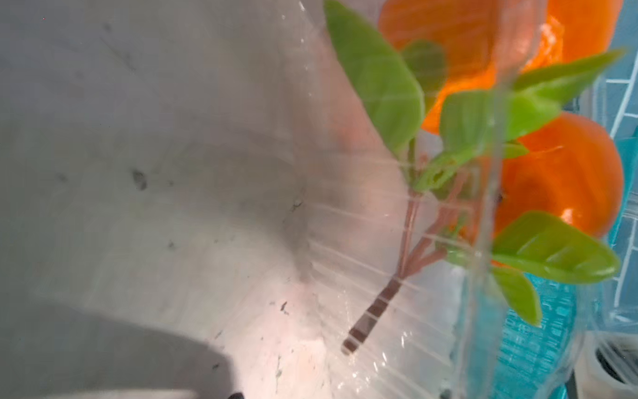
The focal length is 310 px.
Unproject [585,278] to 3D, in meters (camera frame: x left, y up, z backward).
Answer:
(-0.073, -0.020, -0.079)

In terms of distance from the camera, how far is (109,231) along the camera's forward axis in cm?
6.7

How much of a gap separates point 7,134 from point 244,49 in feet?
0.15

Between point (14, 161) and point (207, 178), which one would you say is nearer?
point (14, 161)

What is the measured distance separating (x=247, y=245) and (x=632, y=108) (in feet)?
1.96

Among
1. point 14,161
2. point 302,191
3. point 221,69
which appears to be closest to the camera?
point 14,161

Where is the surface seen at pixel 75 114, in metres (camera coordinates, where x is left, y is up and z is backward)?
(0.043, 0.014, -0.060)

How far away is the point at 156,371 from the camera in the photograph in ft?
0.26

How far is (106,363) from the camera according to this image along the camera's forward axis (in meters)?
0.07

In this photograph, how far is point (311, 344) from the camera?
0.12m

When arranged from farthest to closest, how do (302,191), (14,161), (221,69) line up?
(302,191) > (221,69) > (14,161)

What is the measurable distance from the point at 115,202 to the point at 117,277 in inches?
0.59

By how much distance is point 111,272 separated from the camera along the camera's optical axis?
6.8 cm

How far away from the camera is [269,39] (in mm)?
83

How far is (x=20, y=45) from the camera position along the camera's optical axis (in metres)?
0.05

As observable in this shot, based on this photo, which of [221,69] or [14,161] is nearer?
[14,161]

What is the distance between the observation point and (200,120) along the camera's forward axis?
75 millimetres

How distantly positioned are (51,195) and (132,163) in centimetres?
1.4

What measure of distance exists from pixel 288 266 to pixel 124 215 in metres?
0.05

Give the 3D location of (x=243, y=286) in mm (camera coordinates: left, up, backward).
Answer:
(22, -24, -93)

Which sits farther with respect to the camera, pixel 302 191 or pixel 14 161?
pixel 302 191

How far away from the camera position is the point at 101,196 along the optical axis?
2.55 inches
